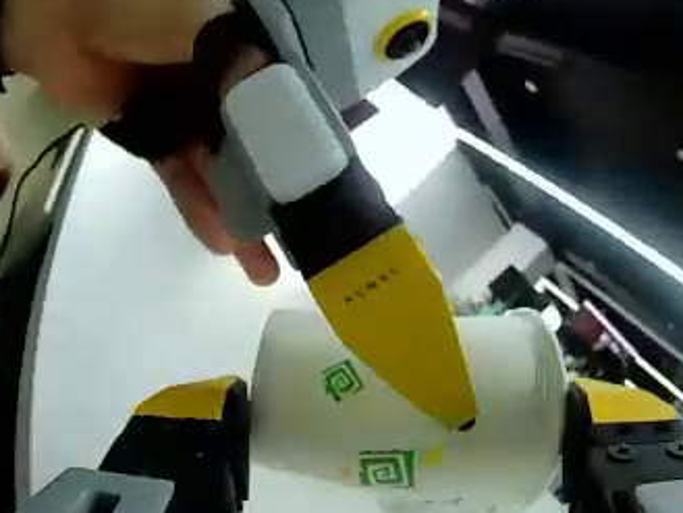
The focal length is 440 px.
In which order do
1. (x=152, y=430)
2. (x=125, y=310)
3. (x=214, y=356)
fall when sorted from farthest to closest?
1. (x=214, y=356)
2. (x=125, y=310)
3. (x=152, y=430)

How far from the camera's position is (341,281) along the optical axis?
0.317 feet

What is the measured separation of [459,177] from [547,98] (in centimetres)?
240.3

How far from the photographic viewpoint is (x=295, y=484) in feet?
1.030

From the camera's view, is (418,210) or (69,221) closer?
(69,221)

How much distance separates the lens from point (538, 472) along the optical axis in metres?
0.099

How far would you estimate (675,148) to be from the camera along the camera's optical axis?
8.257 feet

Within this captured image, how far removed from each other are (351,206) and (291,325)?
4.2 cm

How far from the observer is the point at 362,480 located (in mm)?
103

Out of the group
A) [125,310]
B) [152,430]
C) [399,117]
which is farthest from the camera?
[399,117]

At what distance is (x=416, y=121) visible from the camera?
558.3 centimetres

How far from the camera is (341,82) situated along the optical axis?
17.2 centimetres

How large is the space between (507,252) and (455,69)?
5610 millimetres

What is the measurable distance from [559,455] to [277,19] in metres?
0.148

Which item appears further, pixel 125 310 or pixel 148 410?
pixel 125 310

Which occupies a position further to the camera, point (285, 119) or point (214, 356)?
point (214, 356)

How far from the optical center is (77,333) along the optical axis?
237 mm

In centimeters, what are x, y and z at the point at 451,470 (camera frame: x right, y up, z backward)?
(2.6, -5.6, -10.1)

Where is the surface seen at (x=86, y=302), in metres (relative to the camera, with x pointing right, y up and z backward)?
(-0.175, -0.037, -0.265)

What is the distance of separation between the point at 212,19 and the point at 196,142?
57 millimetres

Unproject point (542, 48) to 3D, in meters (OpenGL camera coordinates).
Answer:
(1.677, 1.721, -3.114)

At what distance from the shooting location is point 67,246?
0.921ft

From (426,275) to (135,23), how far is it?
0.123 m
